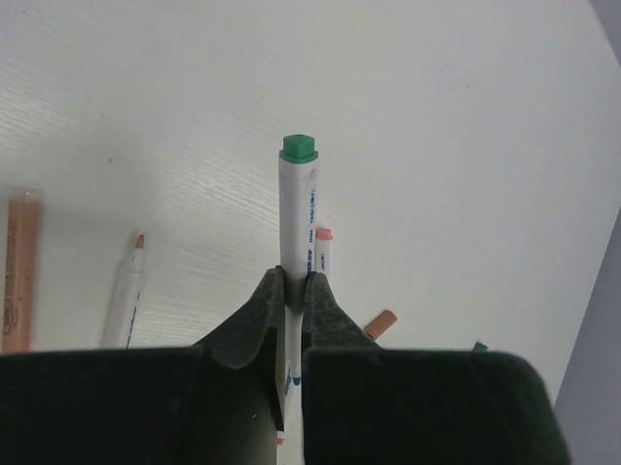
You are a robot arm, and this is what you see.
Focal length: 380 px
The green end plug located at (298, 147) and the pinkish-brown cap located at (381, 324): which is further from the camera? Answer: The pinkish-brown cap, by depth.
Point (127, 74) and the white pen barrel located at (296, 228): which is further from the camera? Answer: Point (127, 74), by depth.
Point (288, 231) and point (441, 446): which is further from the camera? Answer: Point (288, 231), by depth.
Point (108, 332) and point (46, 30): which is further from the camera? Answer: Point (108, 332), by depth.
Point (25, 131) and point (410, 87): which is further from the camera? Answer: Point (410, 87), by depth.
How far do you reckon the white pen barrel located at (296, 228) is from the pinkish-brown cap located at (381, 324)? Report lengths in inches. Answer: Straight line: 8.7 inches.
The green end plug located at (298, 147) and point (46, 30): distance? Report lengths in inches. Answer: That's roughly 5.8 inches.
